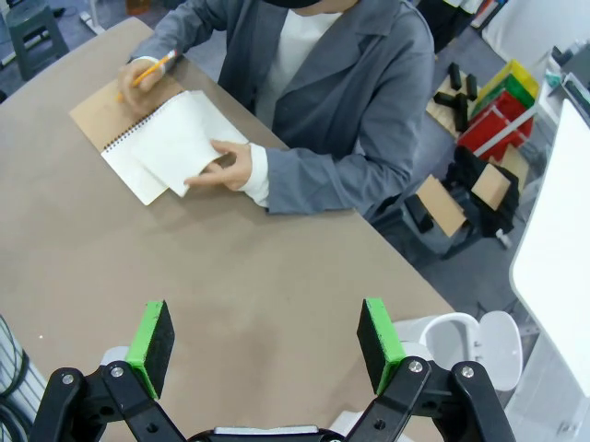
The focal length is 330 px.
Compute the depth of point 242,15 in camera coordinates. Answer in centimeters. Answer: 54.4 cm
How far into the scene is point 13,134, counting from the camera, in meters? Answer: 0.482 m
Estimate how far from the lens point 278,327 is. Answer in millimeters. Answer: 509 mm
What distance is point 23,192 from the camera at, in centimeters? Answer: 46.1 cm
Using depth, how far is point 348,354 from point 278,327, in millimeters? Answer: 125 mm
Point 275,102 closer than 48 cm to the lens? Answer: no
